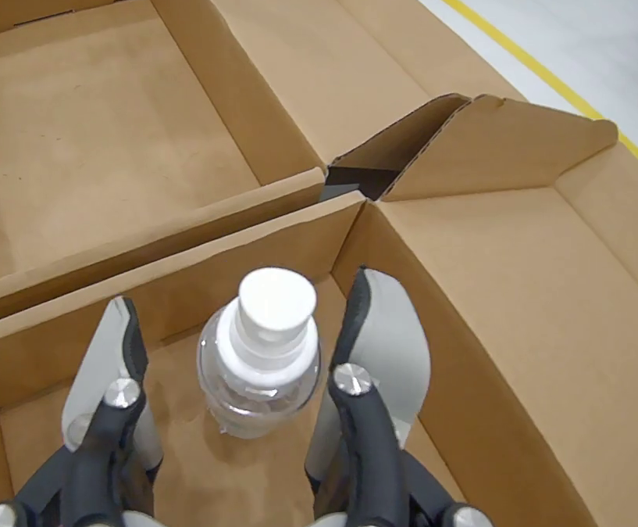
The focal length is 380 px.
How much larger is the depth of point (556,34) than that of point (527,446)? (in cm) -> 173.9
Point (453,184) and point (529,511): which one is nearer to the camera? -> point (529,511)
Looking at this photo, what's the depth of point (177,68)? (in cm) -> 30.7
the camera and point (581,435) more than 34 centimetres apart? -> No
Camera-to-point (211,180) range? (in cm) -> 25.8
Roughly how far is point (211,180) from point (177,68) in the actual scene? (in cm) -> 12.4
Calculate the distance from point (453,184) to point (581,435). (in cm) -> 13.1
Let me check the distance from point (556,34) to point (527,446). (in cm) -> 229.2
